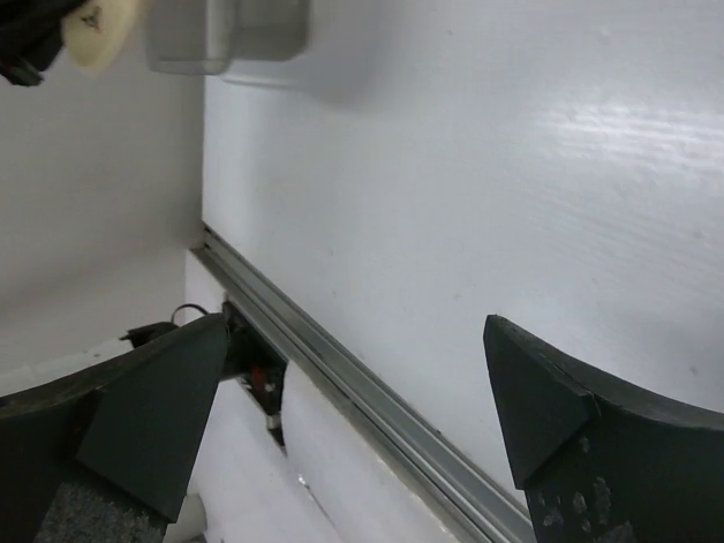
In terms of distance to the camera, between the held plate @ (102, 34) and the metal rail @ (338, 374) the larger belongs to the metal rail.
The metal rail @ (338, 374) and the held plate @ (102, 34) are 347 mm apart.
Weighing the surface at (242, 75) against the surface at (194, 475) for camera distance, the nearer is the surface at (242, 75).
From the viewpoint of this photo, the surface at (277, 142) is 514 mm away.
Relative to the camera, the surface at (631, 161) sits at a depth of 217 mm.
A straight line from the surface at (242, 75) to the surface at (626, 508) would be 610 mm long.
In this image, the depth of the surface at (626, 508) is roughly 67 mm.
